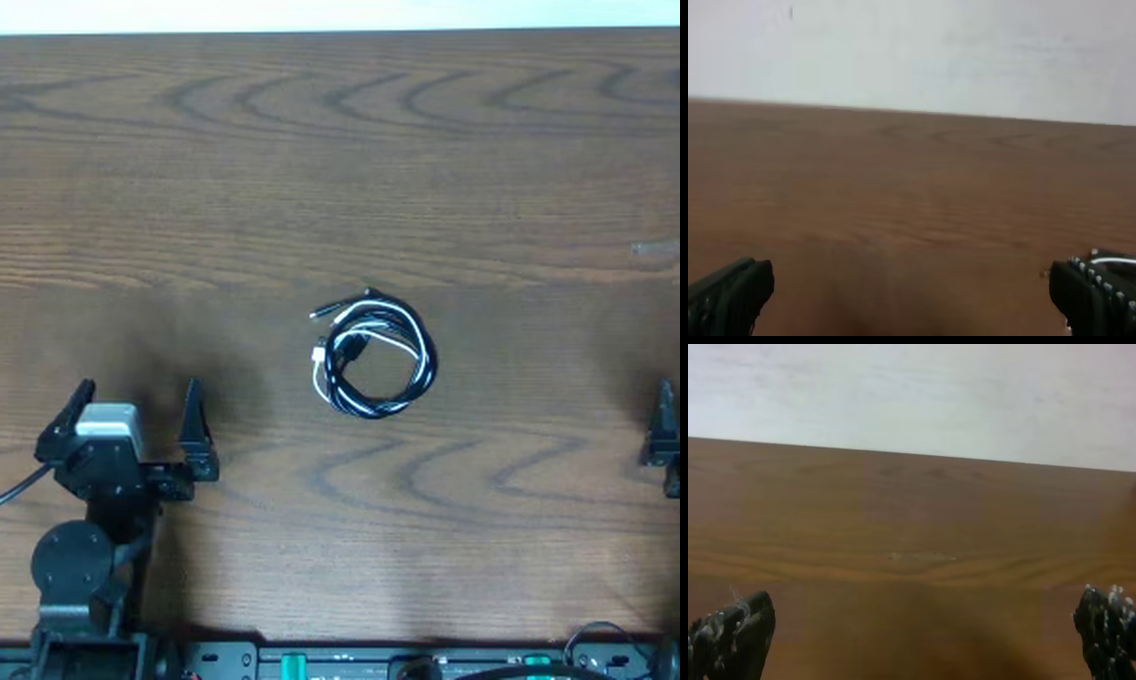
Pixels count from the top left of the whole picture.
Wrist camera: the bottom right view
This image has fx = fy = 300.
**Question:** Which one is closer to the lens, the spot at column 1056, row 384 or the pale scuff seen at column 923, row 558, in this image? Answer in a sentence.
**Answer:** Measured from the camera, the closer of the spot at column 1056, row 384 and the pale scuff seen at column 923, row 558 is the pale scuff seen at column 923, row 558.

**Question:** Which is at less depth: the spot at column 743, row 382 or the spot at column 802, row 581? Answer in a sentence.
**Answer:** When the spot at column 743, row 382 and the spot at column 802, row 581 are compared by distance to the camera, the closer is the spot at column 802, row 581.

**Question:** How far is the pale scuff seen at column 923, row 558 to the spot at column 1021, row 470? [centimeters] Answer in a sentence.
**Answer:** The Euclidean distance from the pale scuff seen at column 923, row 558 to the spot at column 1021, row 470 measures 35 cm.

**Question:** What's the depth to the spot at column 825, row 557? [centimeters] Answer in a sentence.
**Answer:** The spot at column 825, row 557 sits 35 cm from the camera.

**Question:** In this picture, how far from the camera is the spot at column 736, row 383? [centimeters] Answer in a sentence.
**Answer:** The estimated depth of the spot at column 736, row 383 from the camera is 53 cm.

